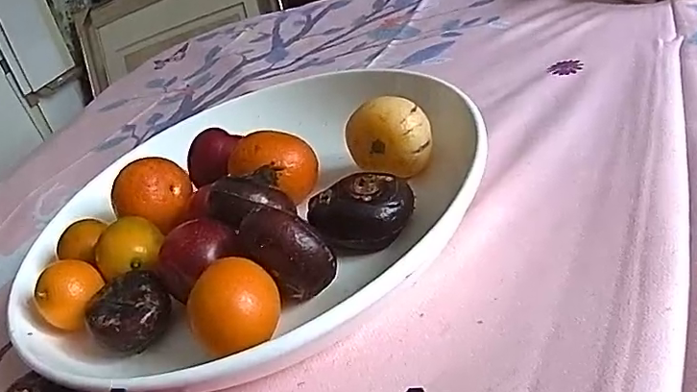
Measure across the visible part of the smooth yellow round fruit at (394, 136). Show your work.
Actual span ≈ 4.2 cm
Opposite edges: (345, 136), (431, 136)
Span in pixels = 431 − 345 = 86 px
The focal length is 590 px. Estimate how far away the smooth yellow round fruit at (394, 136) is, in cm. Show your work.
Depth = focal length × actual span / span in pixels = 590 × 4.2 / 86 = 28.8 cm
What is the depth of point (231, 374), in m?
0.191
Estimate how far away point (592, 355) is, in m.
0.170
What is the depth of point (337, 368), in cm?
21.7
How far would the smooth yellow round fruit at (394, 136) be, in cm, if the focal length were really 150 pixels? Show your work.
Depth = focal length × actual span / span in pixels = 150 × 4.2 / 86 = 7.3 cm
